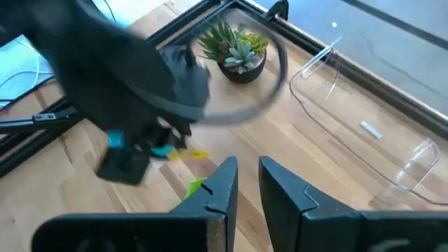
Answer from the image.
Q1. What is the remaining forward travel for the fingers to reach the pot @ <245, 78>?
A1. Roughly 36.9 centimeters.

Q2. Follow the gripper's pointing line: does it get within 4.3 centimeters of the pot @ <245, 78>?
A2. yes

